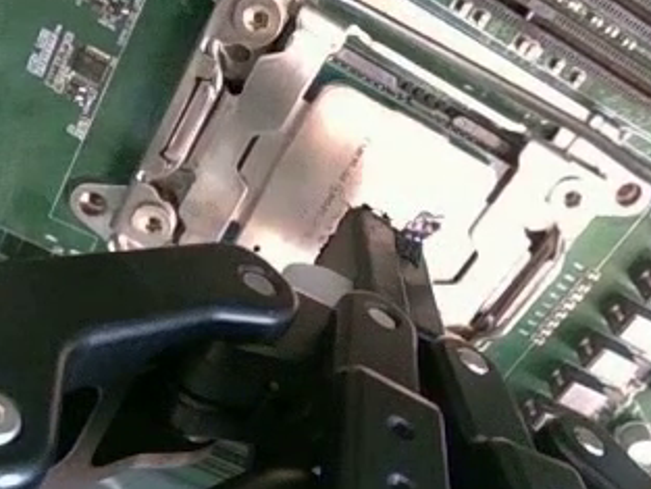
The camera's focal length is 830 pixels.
Input: Is the distance from the camera to the surface at x=196, y=15 smaller than the distance from the camera to the surface at x=5, y=315?
Output: Nope.
Input: Which is the closer of the two, the surface at x=479, y=73 or the surface at x=562, y=350?
Output: The surface at x=479, y=73.
Input: Estimate how far from the lens the surface at x=165, y=121 is. A rough figure will do. Say it as you would aloud.
Output: Sixteen centimetres.
Input: So how far away from us is the surface at x=296, y=152 in this picture? A rough figure will do. Say it as you would aloud.
Output: Sixteen centimetres.
Input: distance from the surface at x=562, y=350 to the surface at x=165, y=121? A rough figure will do. Say it as you would aloud.
Output: Ten centimetres.
Input: If I'm looking through this camera, how far away is the surface at x=321, y=198? A rough figure will do. Say it as you would aloud.
Output: Sixteen centimetres.
